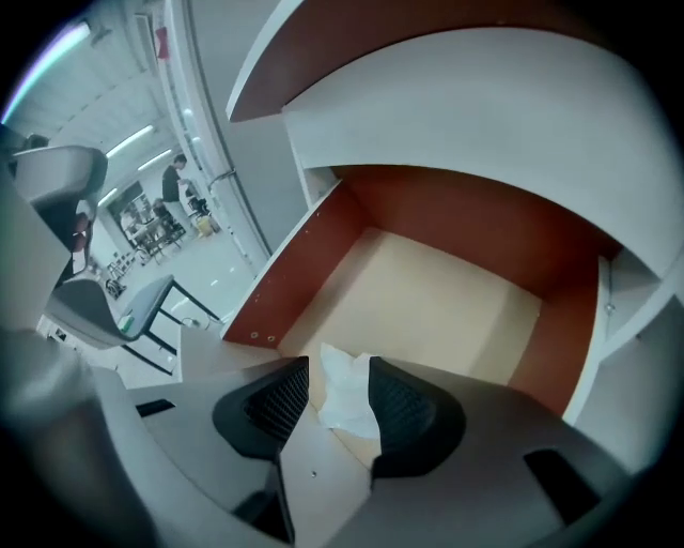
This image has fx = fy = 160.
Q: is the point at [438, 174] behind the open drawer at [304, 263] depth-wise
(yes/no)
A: No.
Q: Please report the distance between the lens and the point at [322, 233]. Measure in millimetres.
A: The depth is 201 mm.
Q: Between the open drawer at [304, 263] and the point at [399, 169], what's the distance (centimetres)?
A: approx 14.9 cm
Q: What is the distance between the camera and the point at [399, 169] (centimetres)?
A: 13.0 cm from the camera.
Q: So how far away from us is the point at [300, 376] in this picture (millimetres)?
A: It's about 84 mm away.
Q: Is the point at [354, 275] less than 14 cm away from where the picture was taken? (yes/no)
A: No.
